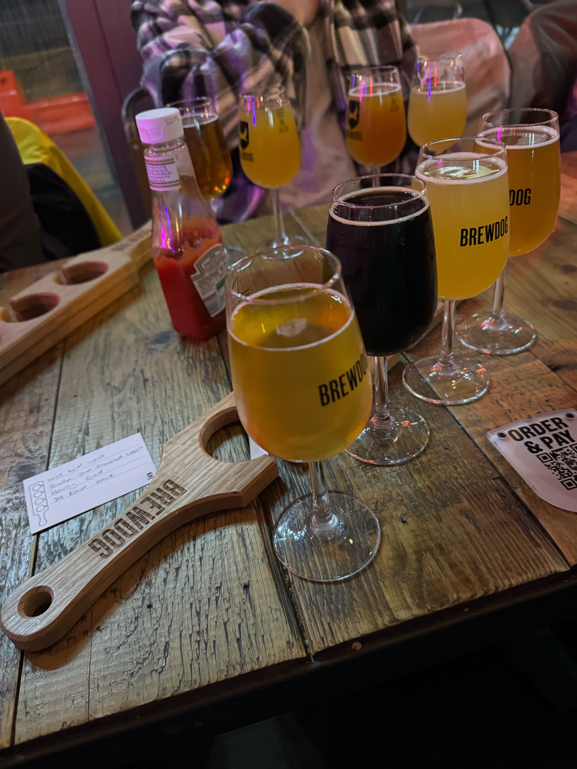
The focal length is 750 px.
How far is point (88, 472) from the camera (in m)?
0.488
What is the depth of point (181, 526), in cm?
44.1
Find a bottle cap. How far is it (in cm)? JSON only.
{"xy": [159, 125], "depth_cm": 50.8}
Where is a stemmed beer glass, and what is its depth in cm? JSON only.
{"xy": [302, 396], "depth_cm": 35.6}
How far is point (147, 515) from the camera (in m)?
0.432
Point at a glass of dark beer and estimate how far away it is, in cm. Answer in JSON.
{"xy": [386, 294], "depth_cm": 41.7}
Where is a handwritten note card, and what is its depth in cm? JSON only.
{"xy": [87, 482], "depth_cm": 48.0}
